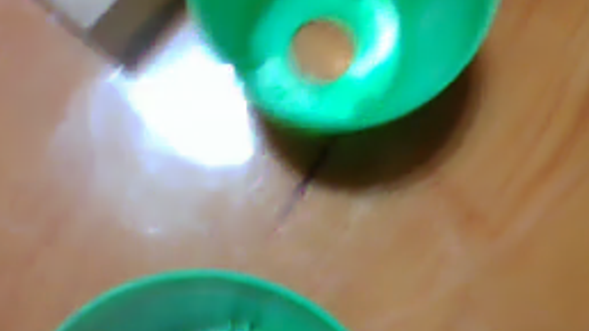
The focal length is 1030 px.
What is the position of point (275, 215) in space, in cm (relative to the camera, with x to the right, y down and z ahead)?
(-0.6, 1.7, 34.5)

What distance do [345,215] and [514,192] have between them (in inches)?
2.18

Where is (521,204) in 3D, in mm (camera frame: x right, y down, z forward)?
(74, 13, 346)

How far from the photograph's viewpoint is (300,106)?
1.131 feet

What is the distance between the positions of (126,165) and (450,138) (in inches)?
4.27

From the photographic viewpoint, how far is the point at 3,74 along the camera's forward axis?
1.139 feet

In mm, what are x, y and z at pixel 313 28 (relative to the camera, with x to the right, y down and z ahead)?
(6, -46, 347)

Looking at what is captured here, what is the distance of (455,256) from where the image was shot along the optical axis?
0.345 meters

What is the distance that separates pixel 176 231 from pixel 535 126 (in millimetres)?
123

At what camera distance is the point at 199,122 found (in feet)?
1.137

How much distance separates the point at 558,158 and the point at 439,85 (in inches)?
4.23

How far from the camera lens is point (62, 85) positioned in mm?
347

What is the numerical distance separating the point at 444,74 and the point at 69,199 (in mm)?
144

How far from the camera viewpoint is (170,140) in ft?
1.136

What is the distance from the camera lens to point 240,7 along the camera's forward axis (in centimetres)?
32.4

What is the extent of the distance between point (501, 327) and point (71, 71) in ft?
0.546

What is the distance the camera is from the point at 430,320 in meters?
0.344

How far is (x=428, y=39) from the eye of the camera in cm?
32.0
